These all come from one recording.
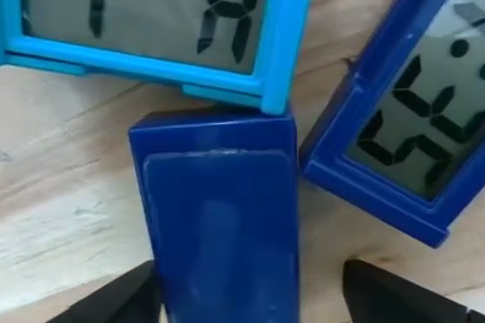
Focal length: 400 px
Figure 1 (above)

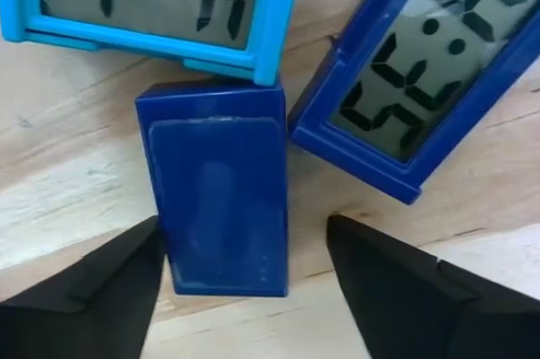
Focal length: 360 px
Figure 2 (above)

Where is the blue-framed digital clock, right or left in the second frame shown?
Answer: Right
